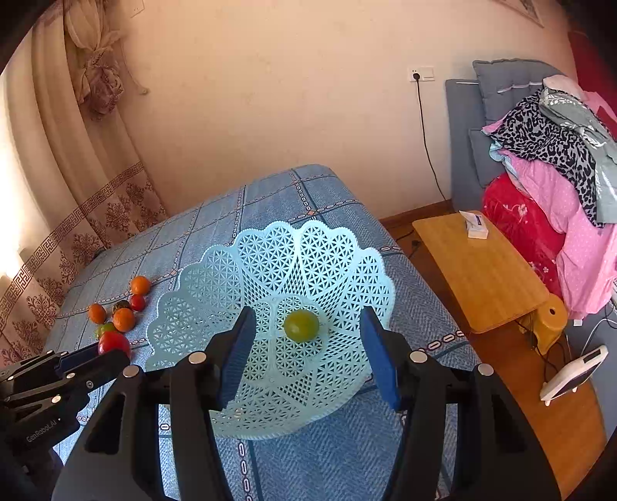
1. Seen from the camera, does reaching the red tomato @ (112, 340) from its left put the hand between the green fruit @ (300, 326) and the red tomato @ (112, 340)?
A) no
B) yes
A) no
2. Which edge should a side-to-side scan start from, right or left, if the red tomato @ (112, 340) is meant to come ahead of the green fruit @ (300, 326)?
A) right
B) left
B) left
